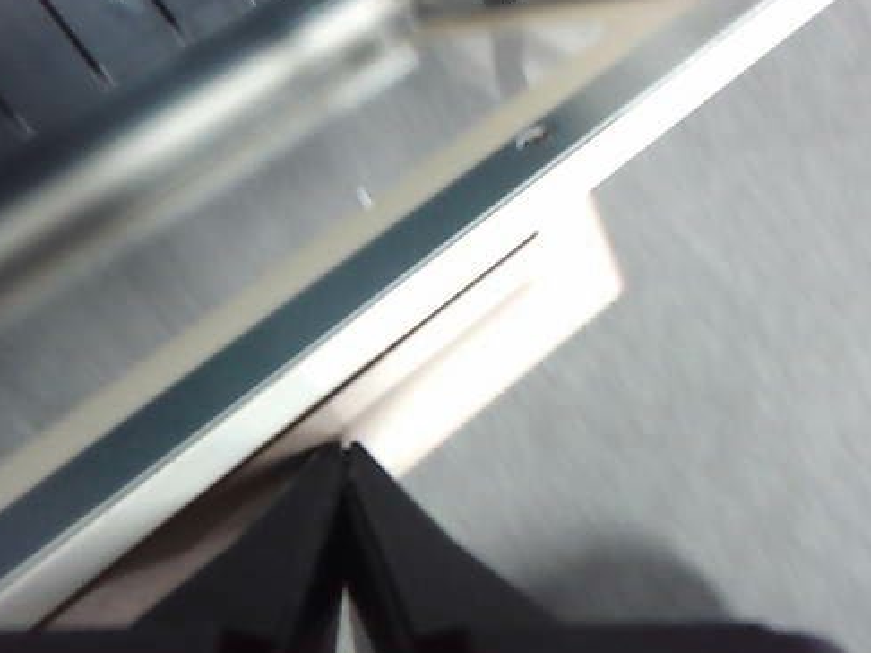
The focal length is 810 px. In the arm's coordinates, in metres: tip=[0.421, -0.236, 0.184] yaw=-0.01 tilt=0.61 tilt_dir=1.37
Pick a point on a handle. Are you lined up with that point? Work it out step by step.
Handle: pixel (508, 325)
Going straight down, the gripper lands at: (286, 503)
Gap right in the image ≈ 0.035 m
Gap up in the image ≈ 0.033 m
Image right, in the arm's axes = (cos(yaw), sin(yaw)) = (cos(-0.01), sin(-0.01)) = (1.000, -0.010)
Image up, in the arm's axes = (-sin(yaw), cos(yaw)) = (0.010, 1.000)
Move = gap right * image right + gap up * image up = 0.035 * (1.000, -0.010) + 0.033 * (0.010, 1.000) = (0.035, 0.033) m
Goal = tip + move = (0.421, -0.236) + (0.035, 0.033) = (0.456, -0.203) m
Distance to move = sqrt(0.035^2 + 0.033^2) = 0.048 m
Lined up (within 0.02 m)? 0.048 >= 0.02, so no
